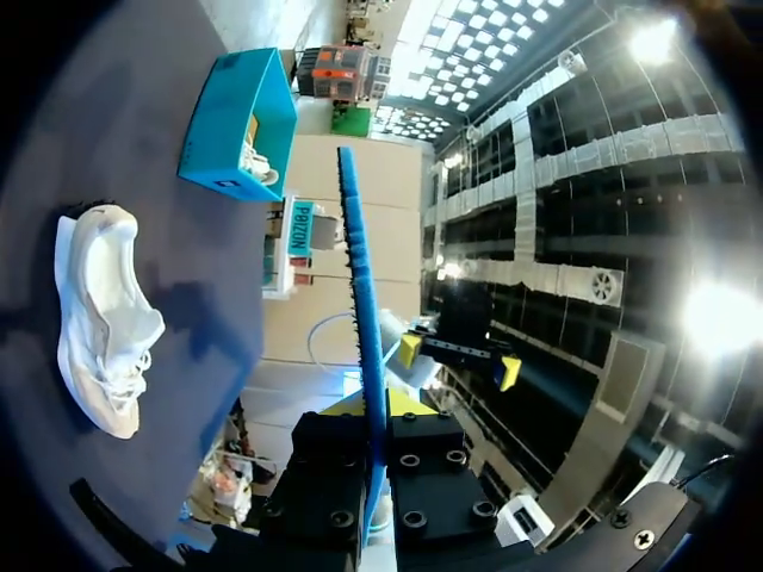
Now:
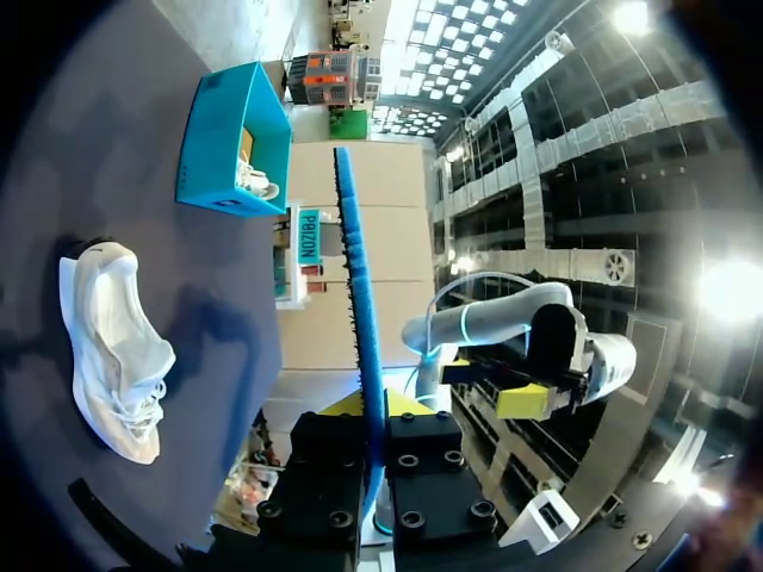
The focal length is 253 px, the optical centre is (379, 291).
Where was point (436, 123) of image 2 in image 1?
[438, 128]
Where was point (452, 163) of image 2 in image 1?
[449, 170]
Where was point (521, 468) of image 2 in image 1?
[495, 477]
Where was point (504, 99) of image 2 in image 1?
[509, 112]
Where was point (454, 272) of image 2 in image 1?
[441, 277]
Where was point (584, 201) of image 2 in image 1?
[577, 219]
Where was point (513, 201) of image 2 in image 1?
[506, 213]
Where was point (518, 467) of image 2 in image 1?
[491, 475]
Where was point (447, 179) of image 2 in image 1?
[443, 184]
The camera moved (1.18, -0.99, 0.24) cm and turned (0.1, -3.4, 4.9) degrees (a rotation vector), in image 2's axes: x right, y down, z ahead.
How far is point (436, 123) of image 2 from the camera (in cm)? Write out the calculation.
Match in image 1: (438, 128)
Lens distortion: too large to triangulate
Estimated depth ≈ 644.5 cm
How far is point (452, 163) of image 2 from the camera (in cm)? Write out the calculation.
Match in image 1: (449, 170)
Lens distortion: too large to triangulate
Estimated depth ≈ 724.9 cm
